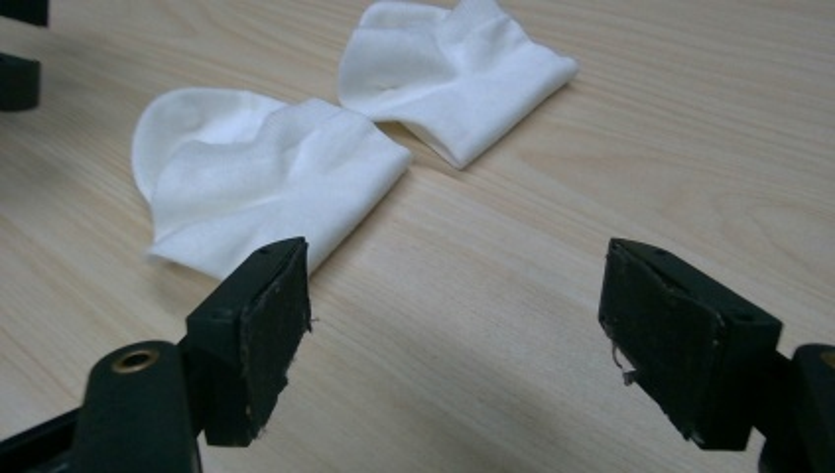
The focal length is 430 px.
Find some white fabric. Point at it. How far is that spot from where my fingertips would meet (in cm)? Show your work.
Where the fingertips would meet: pixel (450, 261), depth ≈ 11.2 cm
White fabric: pixel (262, 172), depth ≈ 16.0 cm
Ahead = object depth - fingertip depth = 16.0 - 11.2 = 4.8 cm
Right of the fingertips ≈ -6.6 cm
Down from the fingertips ≈ -3.0 cm
Distance = √(ahead² + right² + down²) = √(4.8² + (-6.6)² + (-3.0)²) = 8.7 cm
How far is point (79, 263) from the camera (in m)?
0.162
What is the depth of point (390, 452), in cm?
12.1
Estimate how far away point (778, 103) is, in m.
0.194
